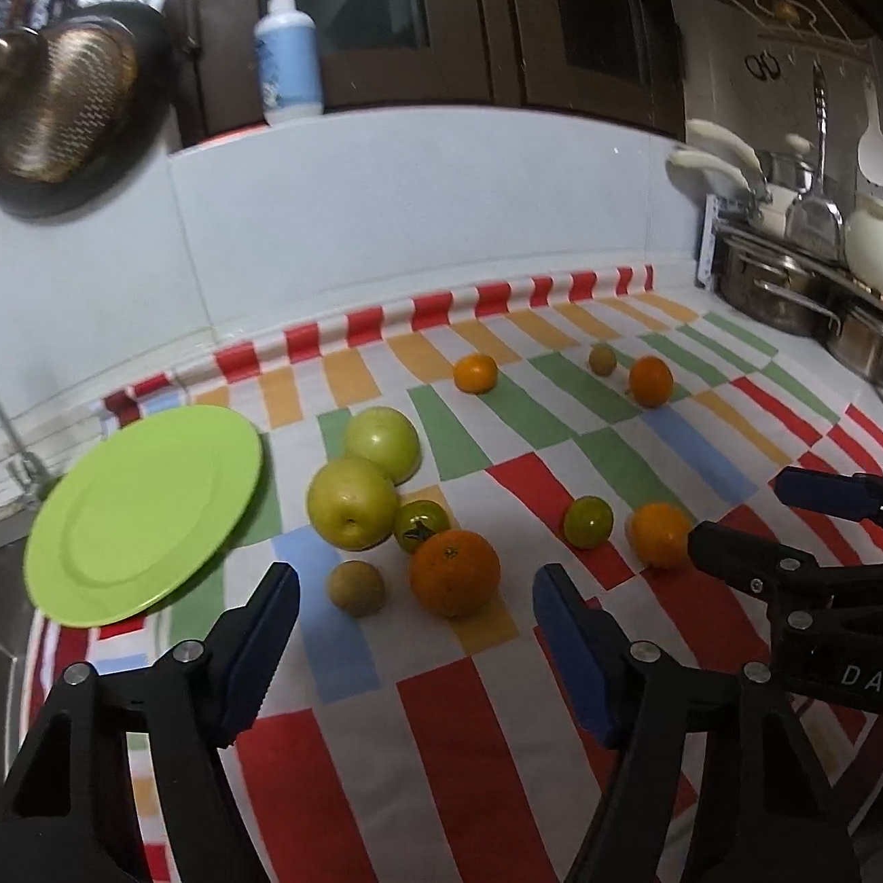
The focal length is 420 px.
Question: If a divider were set up midway between the green tomato at pixel (x=588, y=519) and the small yellow fruit at pixel (x=354, y=583), which compartment would the small yellow fruit at pixel (x=354, y=583) end up in, from the camera's view: left or right?
Answer: left

Question: On a mirror-reversed display of this view, which side of the small yellow fruit at pixel (x=354, y=583) would the green tomato at pixel (x=588, y=519) show up on, right or left?
Answer: left

Question: Is the lime-green plate at pixel (x=157, y=498) closer to the image's left edge than to its right edge?
Answer: yes

